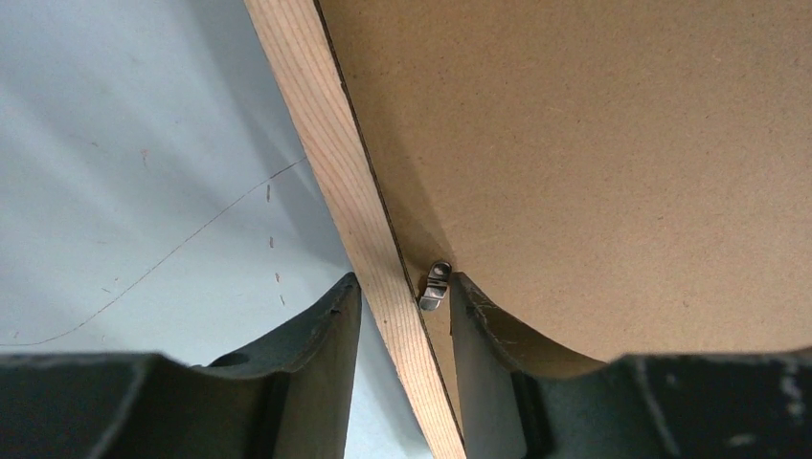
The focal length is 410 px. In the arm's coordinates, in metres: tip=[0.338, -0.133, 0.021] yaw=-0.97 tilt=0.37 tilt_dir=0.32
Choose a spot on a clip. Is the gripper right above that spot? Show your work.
Clip: at (437, 284)
Spot straight below the gripper: (404, 282)
Error right in the picture ≈ 0.013 m
Error up in the picture ≈ -0.006 m
Picture right, in the arm's axes = (cos(yaw), sin(yaw)) = (cos(-0.97), sin(-0.97)) = (0.565, -0.825)
Picture up, in the arm's axes = (-sin(yaw), cos(yaw)) = (0.825, 0.565)
Move = error right × picture right + error up × picture up = 0.013 × (0.565, -0.825) + (-0.006) × (0.825, 0.565) = (0.002, -0.014) m
New position = tip + move = (0.338, -0.133) + (0.002, -0.014) = (0.340, -0.147) m
Distance to move = √(0.002² + (-0.014)²) = 0.014 m
Lined up (within 0.02 m)? 0.014 < 0.02, so yes
